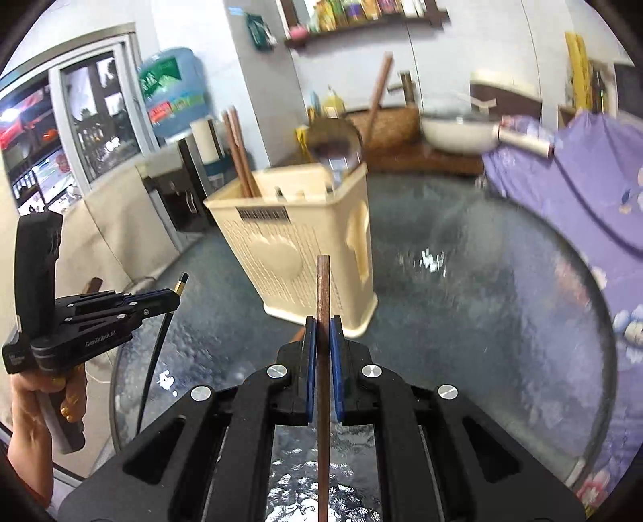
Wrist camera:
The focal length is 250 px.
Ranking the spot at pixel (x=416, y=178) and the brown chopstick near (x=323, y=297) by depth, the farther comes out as the spot at pixel (x=416, y=178).
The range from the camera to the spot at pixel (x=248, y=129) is 89.0 centimeters.
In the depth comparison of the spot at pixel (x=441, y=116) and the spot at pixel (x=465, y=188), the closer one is the spot at pixel (x=465, y=188).
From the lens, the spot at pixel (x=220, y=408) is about 6.4 centimeters away.
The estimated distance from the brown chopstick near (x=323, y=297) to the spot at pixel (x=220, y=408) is 7.0 centimeters.
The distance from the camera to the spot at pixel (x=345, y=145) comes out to 16.7 centimeters.
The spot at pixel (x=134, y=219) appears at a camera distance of 87.6 centimeters.
